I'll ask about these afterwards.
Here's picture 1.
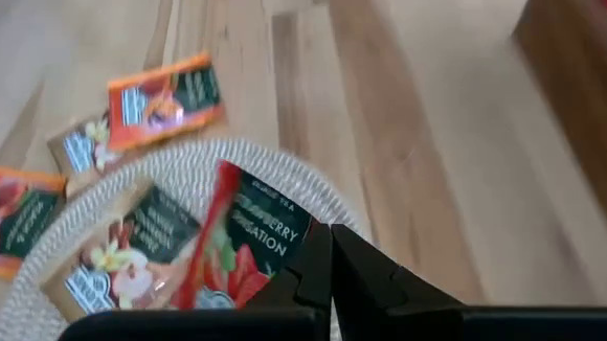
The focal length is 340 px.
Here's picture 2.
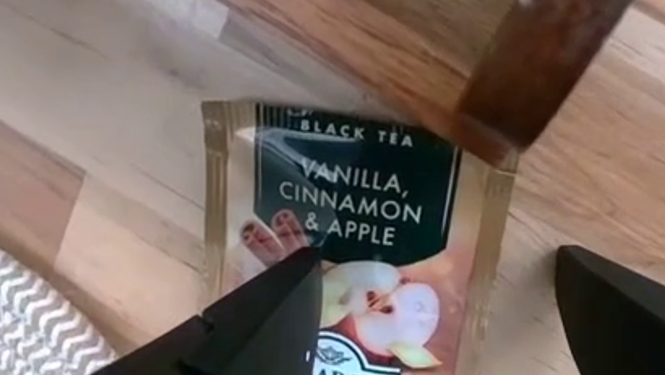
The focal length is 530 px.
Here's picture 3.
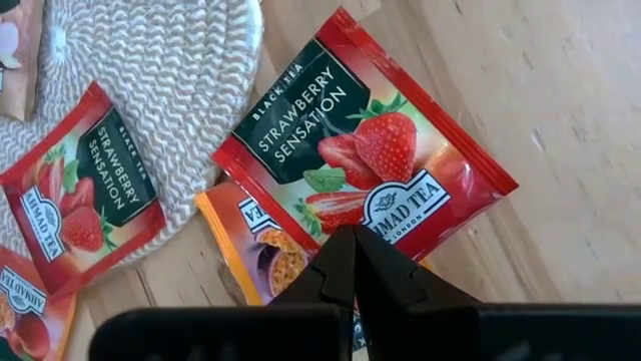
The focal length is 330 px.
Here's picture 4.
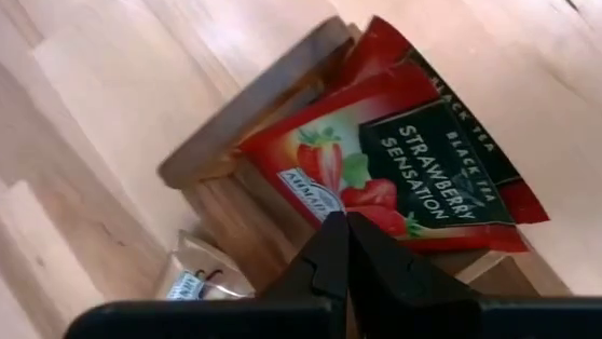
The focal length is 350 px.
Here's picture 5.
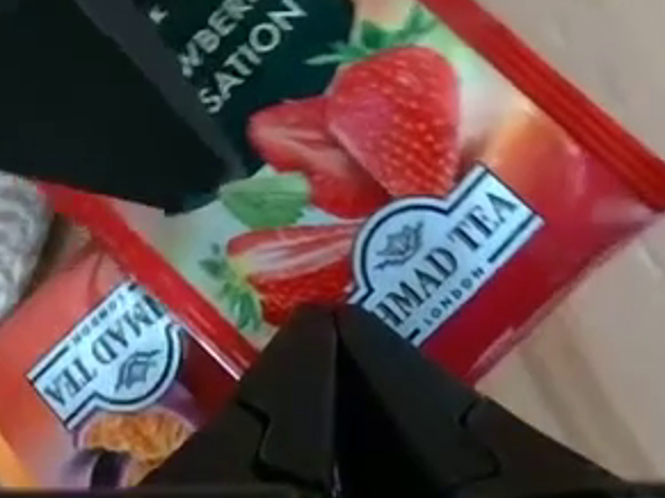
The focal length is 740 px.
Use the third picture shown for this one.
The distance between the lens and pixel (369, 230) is 99 mm.
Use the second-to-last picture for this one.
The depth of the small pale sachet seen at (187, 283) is 165 mm.
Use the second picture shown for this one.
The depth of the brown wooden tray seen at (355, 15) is 93 mm.
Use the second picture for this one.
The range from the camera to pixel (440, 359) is 102 mm.
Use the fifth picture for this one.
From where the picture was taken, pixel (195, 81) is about 112 mm away.
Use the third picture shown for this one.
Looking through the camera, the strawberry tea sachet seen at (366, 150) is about 105 mm away.
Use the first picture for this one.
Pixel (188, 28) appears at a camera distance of 276 mm.
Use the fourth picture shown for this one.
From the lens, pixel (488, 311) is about 34 mm away.
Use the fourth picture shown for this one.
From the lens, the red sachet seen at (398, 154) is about 92 mm away.
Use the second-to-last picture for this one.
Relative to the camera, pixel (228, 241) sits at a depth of 115 mm.
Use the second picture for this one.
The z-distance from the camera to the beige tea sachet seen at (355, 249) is 100 mm.
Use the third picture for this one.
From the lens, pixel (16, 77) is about 133 mm away.
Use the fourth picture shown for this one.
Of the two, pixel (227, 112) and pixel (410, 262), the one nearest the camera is pixel (410, 262).
